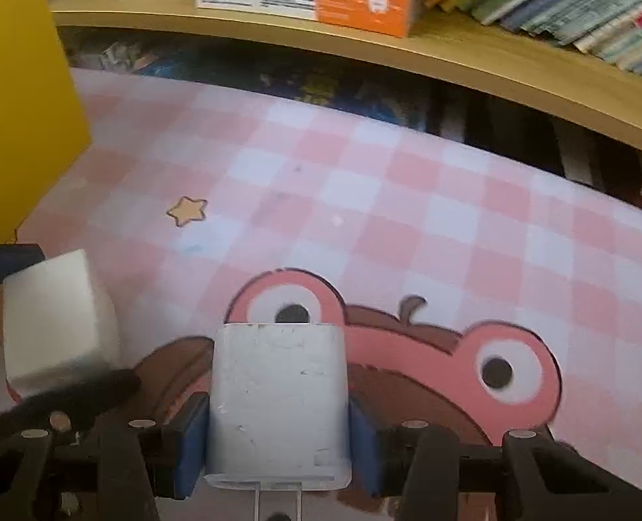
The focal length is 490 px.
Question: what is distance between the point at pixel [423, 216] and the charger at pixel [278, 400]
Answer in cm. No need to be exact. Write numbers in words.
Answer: Fourteen centimetres.

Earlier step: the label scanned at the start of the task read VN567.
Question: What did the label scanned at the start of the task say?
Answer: It read VN567.

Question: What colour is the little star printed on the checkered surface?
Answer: The star is yellowish-orange.

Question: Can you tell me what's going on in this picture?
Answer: A gripper is holding a white plug adapter with two metal prongs over a pink checkered surface with a cartoon character on it, with a wooden shelf behind.

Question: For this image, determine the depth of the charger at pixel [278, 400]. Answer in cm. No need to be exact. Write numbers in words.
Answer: Thirteen centimetres.

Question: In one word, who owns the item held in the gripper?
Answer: Unknown

